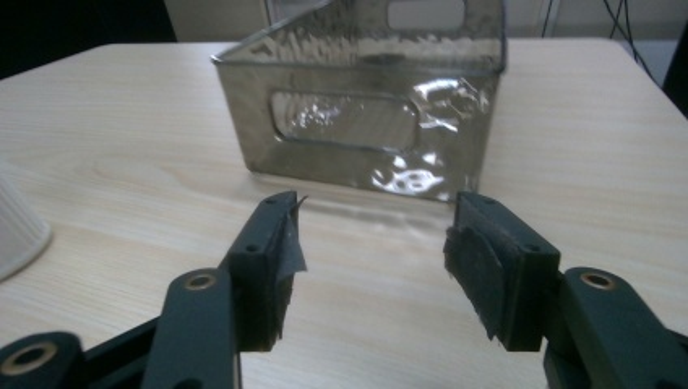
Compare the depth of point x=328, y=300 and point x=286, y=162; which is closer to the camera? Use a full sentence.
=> The nearer to the camera, of point x=328, y=300 and point x=286, y=162, is point x=328, y=300.
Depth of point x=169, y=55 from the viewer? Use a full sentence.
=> From the lens, point x=169, y=55 is about 528 mm away.
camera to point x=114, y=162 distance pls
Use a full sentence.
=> The camera is separated from point x=114, y=162 by 285 mm.
